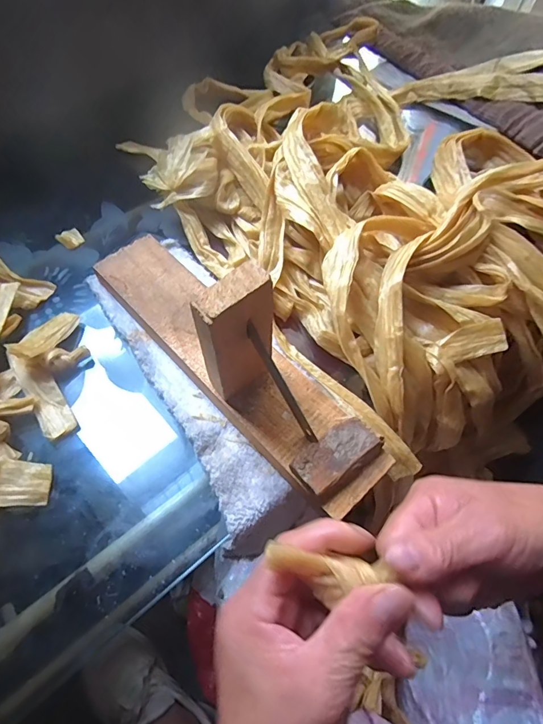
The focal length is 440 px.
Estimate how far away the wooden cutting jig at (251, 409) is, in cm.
29.2
